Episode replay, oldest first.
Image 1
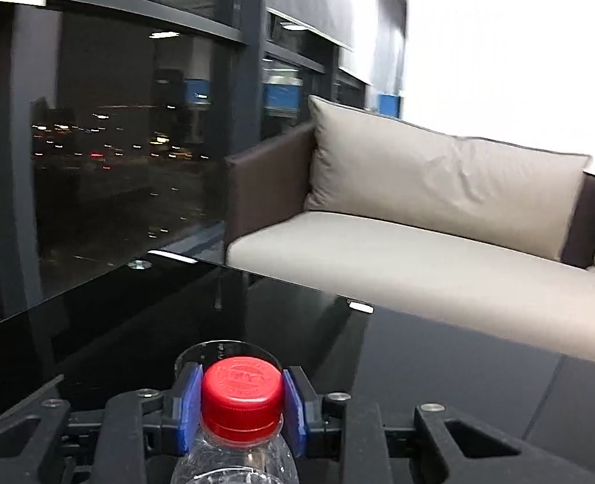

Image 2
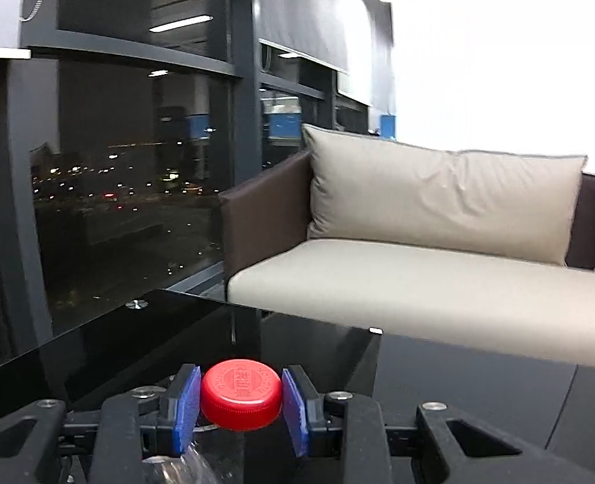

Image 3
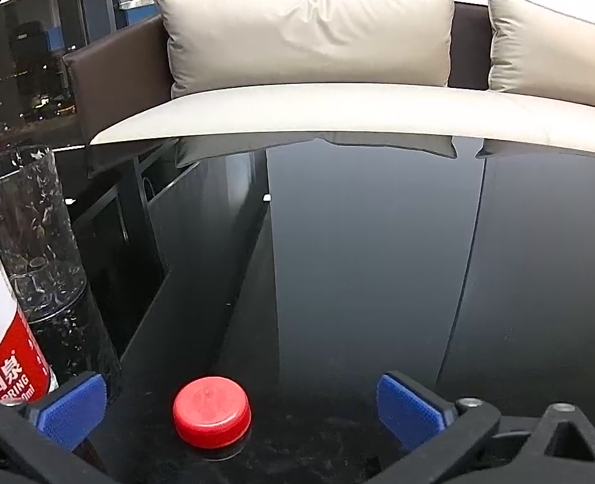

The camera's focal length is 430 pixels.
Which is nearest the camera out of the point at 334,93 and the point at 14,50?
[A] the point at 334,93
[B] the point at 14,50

A

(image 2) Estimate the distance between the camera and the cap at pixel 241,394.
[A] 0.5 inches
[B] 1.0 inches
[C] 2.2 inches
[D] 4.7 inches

D

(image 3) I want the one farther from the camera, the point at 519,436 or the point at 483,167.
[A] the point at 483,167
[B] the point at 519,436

A

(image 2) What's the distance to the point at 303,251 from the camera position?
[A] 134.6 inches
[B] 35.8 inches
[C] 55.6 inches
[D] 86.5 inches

C

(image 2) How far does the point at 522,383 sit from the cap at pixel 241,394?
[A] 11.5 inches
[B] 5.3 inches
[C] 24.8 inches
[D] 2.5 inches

C

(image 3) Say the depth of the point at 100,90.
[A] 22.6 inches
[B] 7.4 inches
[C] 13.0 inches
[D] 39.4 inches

D

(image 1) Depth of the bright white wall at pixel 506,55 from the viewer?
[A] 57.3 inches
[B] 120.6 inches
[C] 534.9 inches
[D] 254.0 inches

A

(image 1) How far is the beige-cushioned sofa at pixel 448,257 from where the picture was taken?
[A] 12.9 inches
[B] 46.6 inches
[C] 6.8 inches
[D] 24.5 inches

B

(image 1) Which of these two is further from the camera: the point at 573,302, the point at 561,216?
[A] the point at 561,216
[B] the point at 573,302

A

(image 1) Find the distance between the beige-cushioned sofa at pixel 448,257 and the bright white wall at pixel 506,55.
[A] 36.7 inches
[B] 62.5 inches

A

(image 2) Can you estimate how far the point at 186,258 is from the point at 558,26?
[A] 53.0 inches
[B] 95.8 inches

B

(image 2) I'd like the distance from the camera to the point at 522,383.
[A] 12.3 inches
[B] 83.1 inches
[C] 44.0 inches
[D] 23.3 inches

D

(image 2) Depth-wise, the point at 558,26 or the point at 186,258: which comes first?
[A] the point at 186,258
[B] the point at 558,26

B

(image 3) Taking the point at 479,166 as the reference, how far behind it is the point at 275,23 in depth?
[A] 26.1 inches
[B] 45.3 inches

A

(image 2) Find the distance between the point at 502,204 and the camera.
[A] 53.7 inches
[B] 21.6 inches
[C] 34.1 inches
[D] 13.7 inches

A

